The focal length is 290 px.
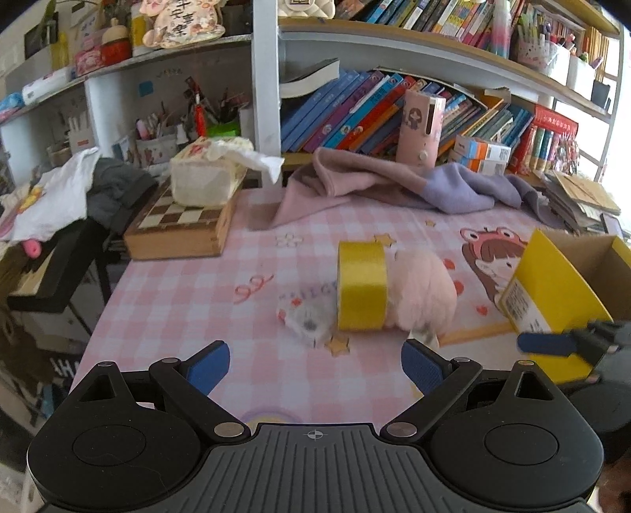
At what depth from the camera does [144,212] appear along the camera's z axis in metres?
0.396

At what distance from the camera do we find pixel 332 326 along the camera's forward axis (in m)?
0.307

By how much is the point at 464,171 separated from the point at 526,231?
17.8cm

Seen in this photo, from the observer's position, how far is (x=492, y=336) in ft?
0.968

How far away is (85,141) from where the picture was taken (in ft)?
1.673

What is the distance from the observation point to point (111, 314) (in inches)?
11.89

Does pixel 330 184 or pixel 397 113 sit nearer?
pixel 330 184

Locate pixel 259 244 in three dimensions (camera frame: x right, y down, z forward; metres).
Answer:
(-0.082, -0.039, 0.413)

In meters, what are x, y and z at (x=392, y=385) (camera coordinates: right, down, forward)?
(0.070, 0.106, 0.255)

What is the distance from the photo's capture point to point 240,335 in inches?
11.59

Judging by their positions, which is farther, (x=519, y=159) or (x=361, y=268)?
(x=519, y=159)

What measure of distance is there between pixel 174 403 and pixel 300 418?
187 mm

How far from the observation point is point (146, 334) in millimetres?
286

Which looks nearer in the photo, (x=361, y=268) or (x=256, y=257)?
(x=361, y=268)

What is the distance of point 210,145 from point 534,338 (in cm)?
42.7

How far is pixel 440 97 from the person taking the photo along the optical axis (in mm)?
467

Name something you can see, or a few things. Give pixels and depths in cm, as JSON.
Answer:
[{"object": "pink fluffy ball", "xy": [424, 289], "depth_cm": 25.5}, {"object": "wooden chess box", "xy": [178, 229], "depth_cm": 35.8}, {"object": "yellow tape roll", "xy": [361, 286], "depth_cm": 25.7}, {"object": "tissue pack", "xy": [204, 178], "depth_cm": 36.4}, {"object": "yellow cardboard box", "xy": [560, 293], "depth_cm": 22.6}]

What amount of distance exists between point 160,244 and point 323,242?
23.3 centimetres
